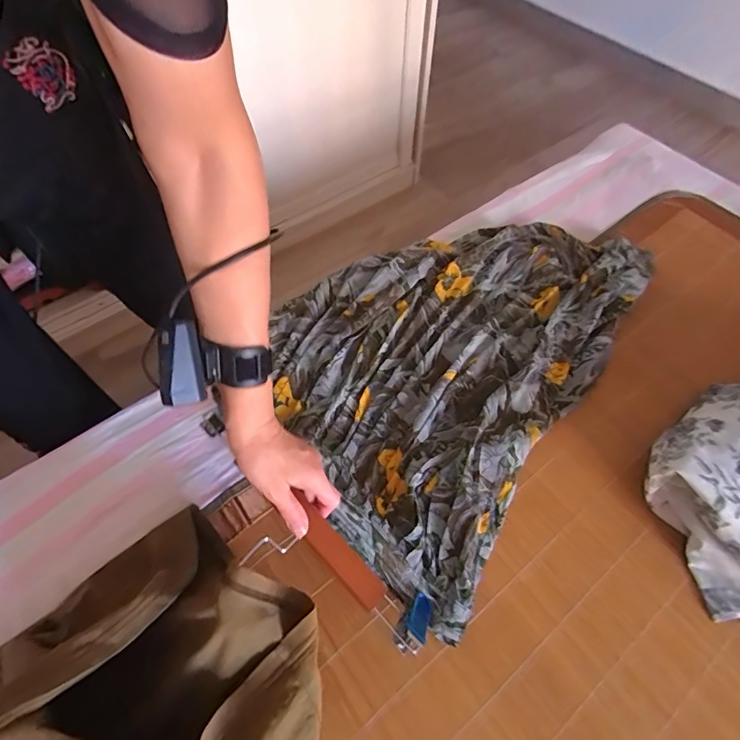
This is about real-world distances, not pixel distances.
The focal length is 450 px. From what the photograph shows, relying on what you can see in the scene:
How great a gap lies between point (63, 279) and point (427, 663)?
114.5 centimetres

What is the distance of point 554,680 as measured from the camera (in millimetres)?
453

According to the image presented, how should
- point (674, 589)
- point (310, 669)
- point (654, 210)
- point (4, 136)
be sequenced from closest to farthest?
point (310, 669) < point (4, 136) < point (674, 589) < point (654, 210)

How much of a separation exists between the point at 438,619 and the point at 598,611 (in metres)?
0.179

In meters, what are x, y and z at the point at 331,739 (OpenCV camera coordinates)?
(-0.037, 0.357, 0.431)

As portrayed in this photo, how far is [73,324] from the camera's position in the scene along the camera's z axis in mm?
1185

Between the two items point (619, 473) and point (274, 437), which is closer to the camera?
point (274, 437)

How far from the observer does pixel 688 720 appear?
0.432 meters

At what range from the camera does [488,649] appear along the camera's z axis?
1.531 ft

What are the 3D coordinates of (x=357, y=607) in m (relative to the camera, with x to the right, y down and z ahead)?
(-0.014, 0.259, 0.486)

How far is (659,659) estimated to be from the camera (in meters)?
0.459

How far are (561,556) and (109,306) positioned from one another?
1.199 m

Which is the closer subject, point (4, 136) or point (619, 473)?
point (4, 136)

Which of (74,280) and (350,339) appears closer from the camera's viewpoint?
(350,339)

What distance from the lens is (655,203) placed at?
0.829 metres

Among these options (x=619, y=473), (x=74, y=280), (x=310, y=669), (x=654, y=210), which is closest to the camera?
(x=310, y=669)

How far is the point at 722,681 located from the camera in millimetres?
450

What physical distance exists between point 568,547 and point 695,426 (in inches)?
7.97

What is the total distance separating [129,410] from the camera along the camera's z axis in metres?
0.598

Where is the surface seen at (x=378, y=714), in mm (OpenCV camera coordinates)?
(8, 339, 439)

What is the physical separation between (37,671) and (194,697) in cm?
14.6

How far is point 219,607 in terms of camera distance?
1.243ft

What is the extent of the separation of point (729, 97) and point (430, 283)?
210.8 centimetres
